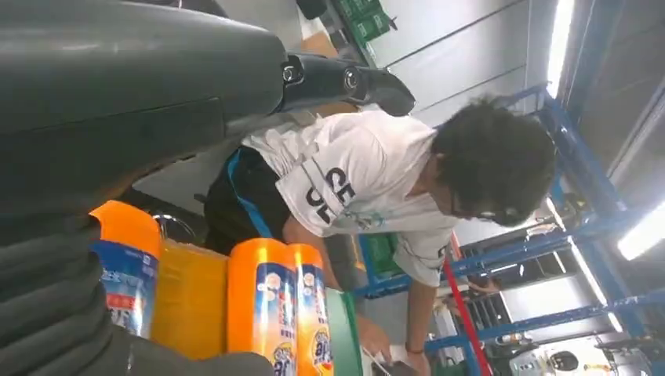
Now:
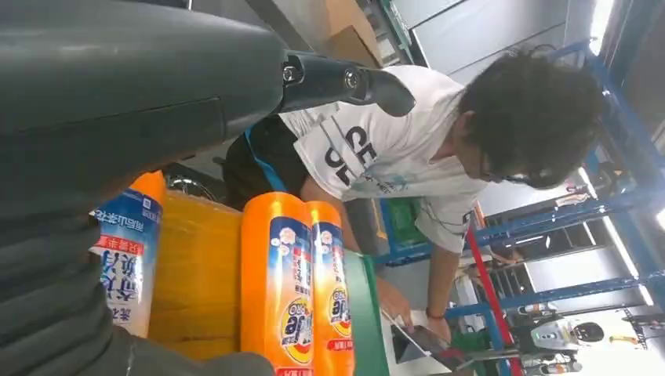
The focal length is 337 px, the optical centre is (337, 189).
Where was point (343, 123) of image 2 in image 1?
[323, 164]
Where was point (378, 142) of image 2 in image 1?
[356, 182]
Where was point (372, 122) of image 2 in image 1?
[350, 163]
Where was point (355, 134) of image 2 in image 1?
[335, 175]
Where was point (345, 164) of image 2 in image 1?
[325, 203]
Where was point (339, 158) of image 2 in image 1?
[319, 197]
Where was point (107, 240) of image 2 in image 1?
[112, 298]
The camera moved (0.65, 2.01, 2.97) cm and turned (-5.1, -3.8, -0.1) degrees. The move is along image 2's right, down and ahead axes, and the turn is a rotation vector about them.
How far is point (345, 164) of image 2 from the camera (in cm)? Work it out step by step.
Match in image 1: (325, 203)
Lens distortion: small
Corrected for the turn = (325, 203) rotated by (5.1, 3.8, 0.1) degrees = (347, 173)
Disparity in y = 173 - 164 = 9 px, too small to triangulate
Depth: about 71.6 cm
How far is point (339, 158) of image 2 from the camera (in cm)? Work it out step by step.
Match in image 1: (319, 197)
Lens distortion: small
Corrected for the turn = (319, 197) rotated by (5.1, 3.8, 0.1) degrees = (341, 167)
Disparity in y = 167 - 158 = 9 px, too small to triangulate
Depth: about 71.4 cm
